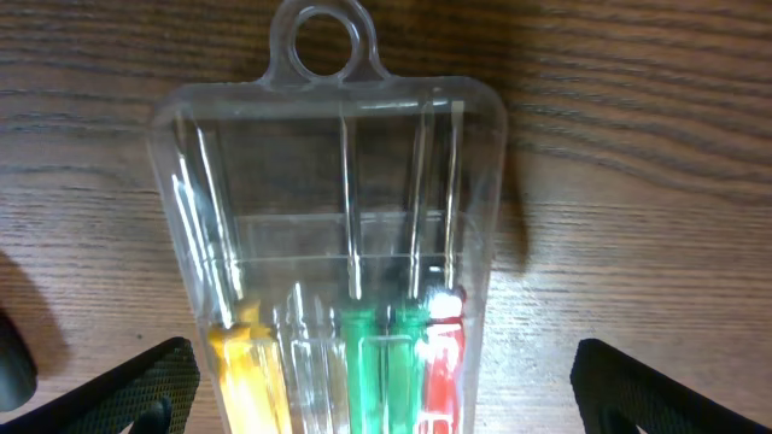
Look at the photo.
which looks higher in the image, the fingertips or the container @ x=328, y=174 The container @ x=328, y=174 is higher in the image.
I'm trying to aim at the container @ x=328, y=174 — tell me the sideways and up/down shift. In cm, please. 1 cm to the left and 4 cm up should do it.
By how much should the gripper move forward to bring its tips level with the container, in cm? The container: 2 cm.
